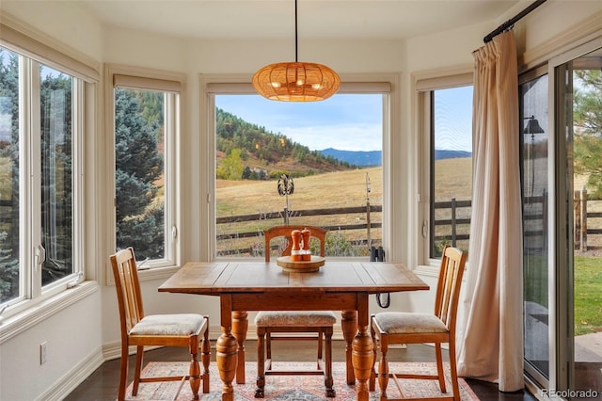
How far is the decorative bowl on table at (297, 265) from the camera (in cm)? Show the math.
Edges: (276, 263), (325, 263)
True size ≈ 29.4 cm
Size in the image = 325 - 276 = 49 px
Focal length ≈ 520 px
Distance = focal length * true size / size in the image = 520 * 29.4 / 49 = 312.0 cm
